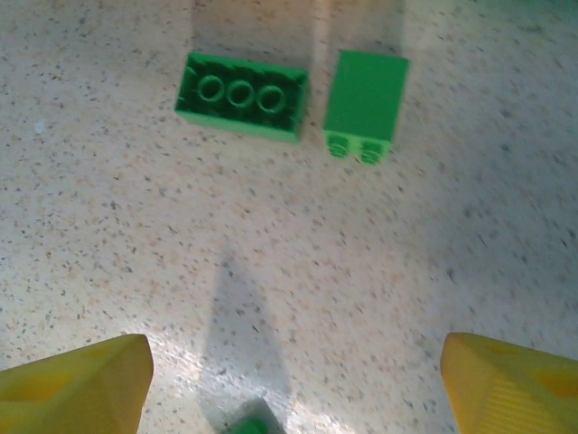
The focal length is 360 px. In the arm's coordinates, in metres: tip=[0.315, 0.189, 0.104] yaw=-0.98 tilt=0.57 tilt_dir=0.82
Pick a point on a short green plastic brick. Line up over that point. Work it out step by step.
Short green plastic brick: pixel (364, 99)
Where the gripper would land: (320, 302)
Offset right in the picture ~ 0.023 m
Offset up in the picture ~ 0.093 m
Picture right, in the arm's axes = (cos(yaw), sin(yaw)) = (cos(-0.98), sin(-0.98)) = (0.557, -0.830)
Picture up, in the arm's axes = (-sin(yaw), cos(yaw)) = (0.830, 0.557)
Move = offset right * picture right + offset up * picture up = 0.023 * (0.557, -0.830) + 0.093 * (0.830, 0.557) = (0.090, 0.033) m
Goal = tip + move = (0.315, 0.189) + (0.090, 0.033) = (0.405, 0.222) m
Length of the move = sqrt(0.090**2 + 0.033**2) = 0.096 m
Lined up to begin with (within 0.02 m)? 0.096 >= 0.02, so no
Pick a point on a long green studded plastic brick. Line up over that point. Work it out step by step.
Long green studded plastic brick: pixel (241, 96)
Where the gripper would land: (320, 302)
Offset right in the picture ~ -0.037 m
Offset up in the picture ~ 0.105 m
Picture right, in the arm's axes = (cos(yaw), sin(yaw)) = (cos(-0.98), sin(-0.98)) = (0.557, -0.830)
Picture up, in the arm's axes = (-sin(yaw), cos(yaw)) = (0.830, 0.557)
Move = offset right * picture right + offset up * picture up = -0.037 * (0.557, -0.830) + 0.105 * (0.830, 0.557) = (0.067, 0.089) m
Goal = tip + move = (0.315, 0.189) + (0.067, 0.089) = (0.382, 0.278) m
Length of the move = sqrt(0.067**2 + 0.089**2) = 0.111 m
Lined up to begin with (within 0.02 m)? 0.111 >= 0.02, so no
